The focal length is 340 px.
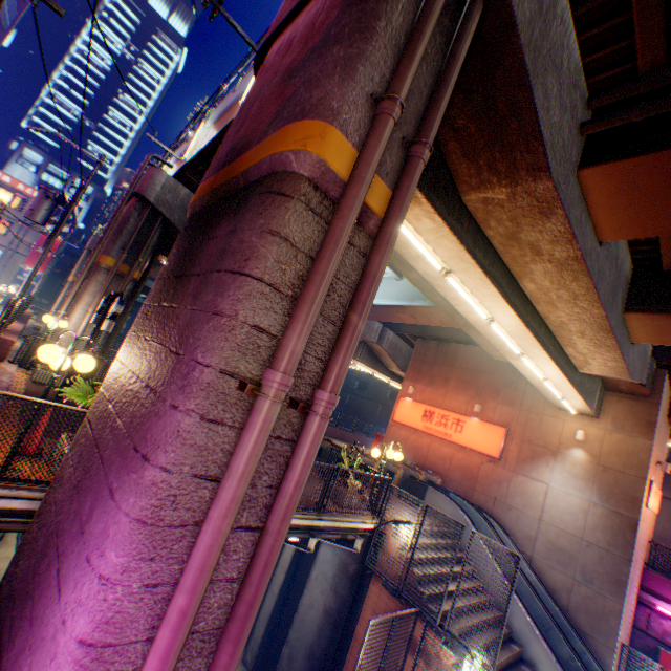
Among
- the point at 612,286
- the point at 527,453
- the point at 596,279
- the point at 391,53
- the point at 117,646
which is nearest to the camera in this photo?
the point at 117,646

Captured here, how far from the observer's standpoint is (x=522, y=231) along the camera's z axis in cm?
613

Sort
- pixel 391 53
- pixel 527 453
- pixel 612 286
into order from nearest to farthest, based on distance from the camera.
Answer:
pixel 391 53 → pixel 612 286 → pixel 527 453

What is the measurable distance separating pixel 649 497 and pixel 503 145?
16.3 m

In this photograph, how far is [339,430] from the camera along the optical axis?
29.5 metres

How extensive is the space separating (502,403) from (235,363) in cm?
1787

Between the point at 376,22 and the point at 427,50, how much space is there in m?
0.77

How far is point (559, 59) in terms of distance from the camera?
466cm

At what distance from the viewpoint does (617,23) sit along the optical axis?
16.0ft

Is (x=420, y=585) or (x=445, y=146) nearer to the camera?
(x=445, y=146)

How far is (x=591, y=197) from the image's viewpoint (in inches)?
233

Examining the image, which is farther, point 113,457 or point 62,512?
point 62,512

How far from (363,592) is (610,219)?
11.2 meters

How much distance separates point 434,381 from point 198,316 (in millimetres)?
19458

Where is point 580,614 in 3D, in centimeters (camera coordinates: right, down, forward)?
(918, 1048, 1259)

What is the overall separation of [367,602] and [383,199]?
1115 centimetres

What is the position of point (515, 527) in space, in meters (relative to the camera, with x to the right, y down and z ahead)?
(8.04, 8.60, 15.00)

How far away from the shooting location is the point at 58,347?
197 inches

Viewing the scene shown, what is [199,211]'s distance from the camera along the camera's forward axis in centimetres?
454

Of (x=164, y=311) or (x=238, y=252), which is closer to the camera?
(x=238, y=252)

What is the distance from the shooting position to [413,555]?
916cm

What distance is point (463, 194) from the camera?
5.85 m

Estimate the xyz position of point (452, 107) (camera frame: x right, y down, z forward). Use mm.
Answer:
(1682, -3282, 4828)
